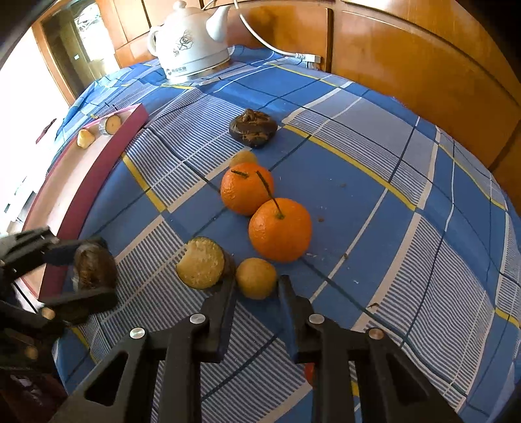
### how far between the cut slice near (x=112, y=124) and the small round yellow fruit near (x=256, y=278)
Give it in cm. Answer in JSON.
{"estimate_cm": 32.8}

### the small round yellow fruit, width
Give it in cm. Answer in JSON.
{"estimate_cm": 2.5}

### Compute the depth of the cut slice in camera coordinates. Give it in cm. Answer in JSON.
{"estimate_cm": 23.0}

